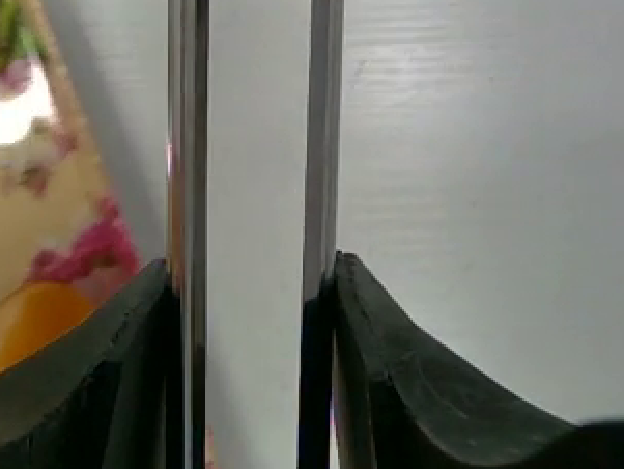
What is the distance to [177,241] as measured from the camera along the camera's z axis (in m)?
0.25

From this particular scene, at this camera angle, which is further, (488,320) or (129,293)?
(488,320)

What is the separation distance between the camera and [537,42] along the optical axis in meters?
0.25

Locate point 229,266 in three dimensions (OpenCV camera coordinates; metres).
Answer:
(-0.026, 0.010, 0.259)

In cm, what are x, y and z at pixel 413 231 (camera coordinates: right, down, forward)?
(3.2, -0.1, 25.9)

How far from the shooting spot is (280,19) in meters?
0.25

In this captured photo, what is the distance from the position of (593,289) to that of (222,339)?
0.12 m

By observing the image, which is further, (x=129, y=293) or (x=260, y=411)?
(x=260, y=411)

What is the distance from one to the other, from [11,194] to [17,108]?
26mm

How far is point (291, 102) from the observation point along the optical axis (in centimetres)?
25.0

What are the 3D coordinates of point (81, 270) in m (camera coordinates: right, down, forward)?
(-0.071, 0.011, 0.252)

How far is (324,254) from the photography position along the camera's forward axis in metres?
0.26

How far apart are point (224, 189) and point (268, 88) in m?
0.03

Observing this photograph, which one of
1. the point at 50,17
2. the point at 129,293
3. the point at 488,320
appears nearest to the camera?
the point at 129,293

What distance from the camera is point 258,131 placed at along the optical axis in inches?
9.90

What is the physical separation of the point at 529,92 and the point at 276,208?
0.09 m

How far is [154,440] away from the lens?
0.12m

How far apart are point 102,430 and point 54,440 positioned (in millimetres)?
13

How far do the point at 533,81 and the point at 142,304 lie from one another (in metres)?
0.17

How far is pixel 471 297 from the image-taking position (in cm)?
26.4

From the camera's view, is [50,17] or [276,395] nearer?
[50,17]

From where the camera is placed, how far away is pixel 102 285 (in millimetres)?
252

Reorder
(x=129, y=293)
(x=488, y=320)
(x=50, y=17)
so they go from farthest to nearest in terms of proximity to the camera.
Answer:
(x=488, y=320) > (x=50, y=17) > (x=129, y=293)
